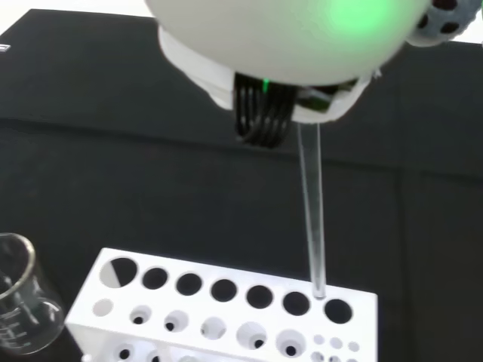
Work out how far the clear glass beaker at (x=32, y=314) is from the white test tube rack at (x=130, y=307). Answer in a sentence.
As the crow flies, the clear glass beaker at (x=32, y=314) to the white test tube rack at (x=130, y=307) is 9.6 centimetres.
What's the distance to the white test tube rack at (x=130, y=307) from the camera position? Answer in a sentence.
The white test tube rack at (x=130, y=307) has a depth from the camera of 36.1 centimetres.
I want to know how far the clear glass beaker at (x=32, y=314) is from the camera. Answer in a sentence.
The distance between the lens and the clear glass beaker at (x=32, y=314) is 39.2 centimetres.
